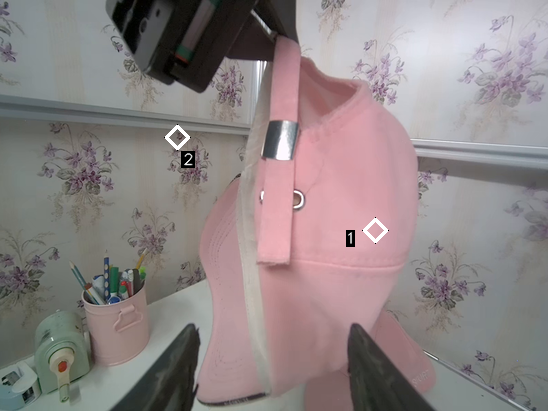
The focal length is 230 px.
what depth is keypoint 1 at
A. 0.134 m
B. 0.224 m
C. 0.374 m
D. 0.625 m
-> A
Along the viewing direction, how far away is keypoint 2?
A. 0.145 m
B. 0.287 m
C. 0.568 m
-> C
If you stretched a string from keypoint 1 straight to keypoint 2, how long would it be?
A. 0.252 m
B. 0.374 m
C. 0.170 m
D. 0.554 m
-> D
